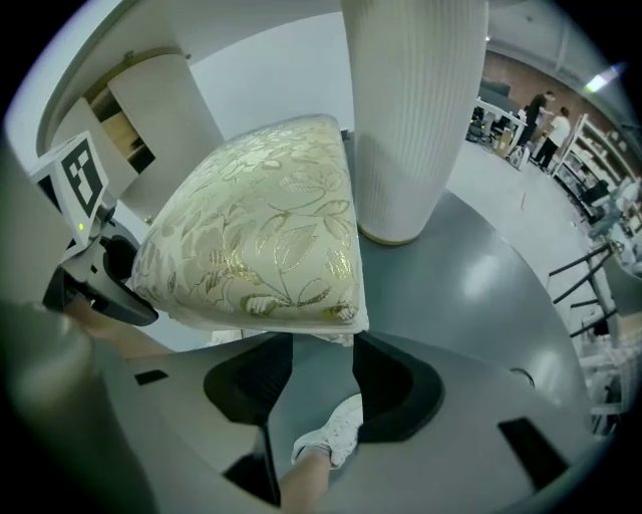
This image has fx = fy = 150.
Now determine: the spot at x=426, y=176 or the spot at x=215, y=334, which is farther from the camera?
Answer:
The spot at x=215, y=334 is the farther one.
is the spot at x=384, y=156 behind the spot at x=382, y=221 depth-wise
Answer yes or no.
Answer:
no
closer to camera: the spot at x=457, y=228 or the spot at x=441, y=167?
Answer:
The spot at x=441, y=167 is closer to the camera.
Guess how far the spot at x=310, y=350 is from the lens.
Answer:
Around 16 in.
how far between the spot at x=382, y=221 and the spot at x=426, y=176
Answer:
roughly 8 in
